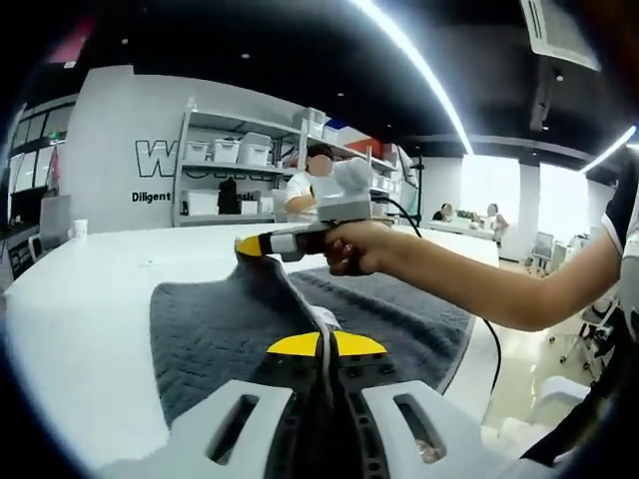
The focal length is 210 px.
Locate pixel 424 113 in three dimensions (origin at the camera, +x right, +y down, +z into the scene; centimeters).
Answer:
(194.7, -241.8, 317.5)

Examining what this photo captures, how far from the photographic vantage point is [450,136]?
391.9 cm

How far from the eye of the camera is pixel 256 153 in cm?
216.7

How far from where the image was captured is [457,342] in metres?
0.19

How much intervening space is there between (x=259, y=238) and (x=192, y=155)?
7.295 feet

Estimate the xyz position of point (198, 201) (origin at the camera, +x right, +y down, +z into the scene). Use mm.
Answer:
(-1371, -423, 2006)

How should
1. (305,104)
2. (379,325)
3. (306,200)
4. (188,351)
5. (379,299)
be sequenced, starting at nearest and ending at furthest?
(188,351)
(379,325)
(379,299)
(306,200)
(305,104)

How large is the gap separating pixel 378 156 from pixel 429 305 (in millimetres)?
5084

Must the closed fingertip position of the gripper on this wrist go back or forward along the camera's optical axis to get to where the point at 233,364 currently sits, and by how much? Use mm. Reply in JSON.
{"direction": "forward", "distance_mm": 28}

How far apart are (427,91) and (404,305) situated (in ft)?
11.74

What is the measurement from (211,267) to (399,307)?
37.7 cm

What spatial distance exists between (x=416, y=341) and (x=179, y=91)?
10.726 feet

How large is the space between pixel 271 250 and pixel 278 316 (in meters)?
0.08

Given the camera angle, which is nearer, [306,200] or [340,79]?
[306,200]

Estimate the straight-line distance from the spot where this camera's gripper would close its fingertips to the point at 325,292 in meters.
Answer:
0.22

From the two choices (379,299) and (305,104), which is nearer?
(379,299)

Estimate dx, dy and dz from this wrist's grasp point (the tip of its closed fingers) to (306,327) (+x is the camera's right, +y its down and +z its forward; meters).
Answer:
(-0.016, 0.047, 0.094)

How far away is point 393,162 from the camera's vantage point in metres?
4.52

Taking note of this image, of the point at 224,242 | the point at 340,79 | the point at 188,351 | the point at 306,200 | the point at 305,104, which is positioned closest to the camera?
the point at 188,351

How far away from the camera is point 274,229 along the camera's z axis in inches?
41.87

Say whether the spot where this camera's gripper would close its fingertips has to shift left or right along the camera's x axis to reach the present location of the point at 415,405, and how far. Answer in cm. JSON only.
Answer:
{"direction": "right", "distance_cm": 3.2}

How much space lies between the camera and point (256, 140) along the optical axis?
2.17 meters

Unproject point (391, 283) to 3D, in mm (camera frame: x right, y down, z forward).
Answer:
(139, 89, 404)

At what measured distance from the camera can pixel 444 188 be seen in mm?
4933

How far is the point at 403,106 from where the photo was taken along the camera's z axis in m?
3.04

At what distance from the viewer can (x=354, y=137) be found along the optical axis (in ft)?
13.97
